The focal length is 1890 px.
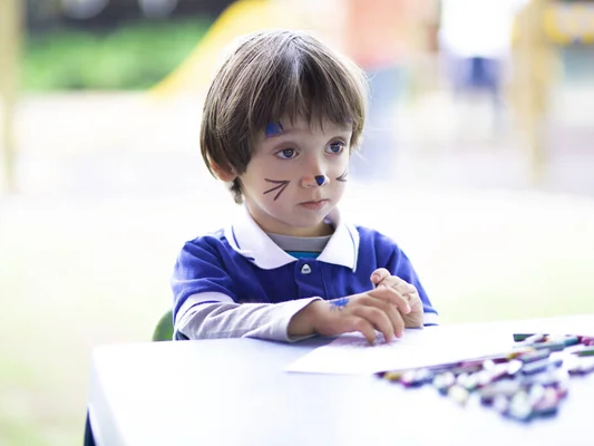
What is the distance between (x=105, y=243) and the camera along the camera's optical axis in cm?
770

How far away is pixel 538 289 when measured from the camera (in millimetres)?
6406

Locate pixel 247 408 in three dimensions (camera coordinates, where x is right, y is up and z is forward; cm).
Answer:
(-4, -14, 139)

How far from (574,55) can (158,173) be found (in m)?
7.80

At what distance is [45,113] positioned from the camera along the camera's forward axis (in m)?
14.1

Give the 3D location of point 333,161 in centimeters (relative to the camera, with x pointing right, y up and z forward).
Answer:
(4, 7, 223)

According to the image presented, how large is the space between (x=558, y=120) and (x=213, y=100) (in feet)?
52.5

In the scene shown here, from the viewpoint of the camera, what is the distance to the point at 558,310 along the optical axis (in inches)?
234

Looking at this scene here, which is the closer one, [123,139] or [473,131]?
[123,139]

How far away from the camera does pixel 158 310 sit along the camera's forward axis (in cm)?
593

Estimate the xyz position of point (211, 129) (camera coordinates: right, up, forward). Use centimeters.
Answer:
(-11, 12, 241)

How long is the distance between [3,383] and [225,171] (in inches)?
101

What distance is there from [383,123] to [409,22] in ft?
4.71

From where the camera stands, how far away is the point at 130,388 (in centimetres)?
150

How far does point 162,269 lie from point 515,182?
15.0ft

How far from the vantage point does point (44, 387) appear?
4795 mm

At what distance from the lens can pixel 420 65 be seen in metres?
16.6

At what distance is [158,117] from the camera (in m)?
13.6

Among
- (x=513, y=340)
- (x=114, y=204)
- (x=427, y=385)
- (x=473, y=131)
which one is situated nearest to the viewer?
(x=427, y=385)

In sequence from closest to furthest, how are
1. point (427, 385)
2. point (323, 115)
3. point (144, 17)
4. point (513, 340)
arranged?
point (427, 385)
point (513, 340)
point (323, 115)
point (144, 17)

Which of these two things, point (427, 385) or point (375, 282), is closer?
point (427, 385)

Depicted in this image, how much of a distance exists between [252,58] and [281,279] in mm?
274
